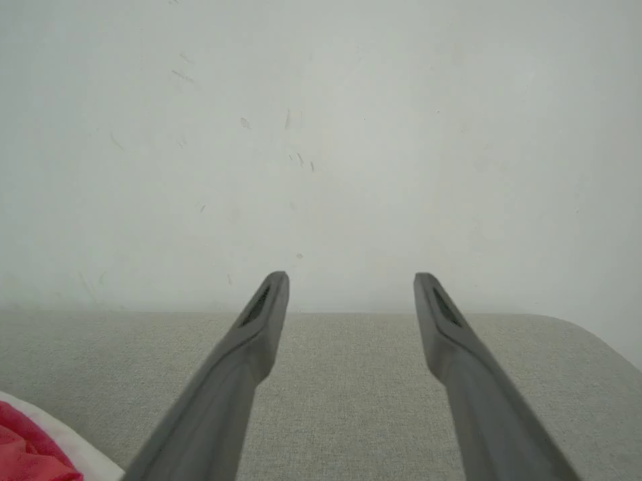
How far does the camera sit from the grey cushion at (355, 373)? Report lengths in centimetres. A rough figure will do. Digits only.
34
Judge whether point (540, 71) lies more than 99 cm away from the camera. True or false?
False.
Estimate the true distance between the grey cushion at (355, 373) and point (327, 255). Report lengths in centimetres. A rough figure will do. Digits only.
26
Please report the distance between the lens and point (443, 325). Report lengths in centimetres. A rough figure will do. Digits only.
8
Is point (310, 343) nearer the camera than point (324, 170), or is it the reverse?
point (310, 343)
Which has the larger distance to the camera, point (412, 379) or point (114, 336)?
point (114, 336)
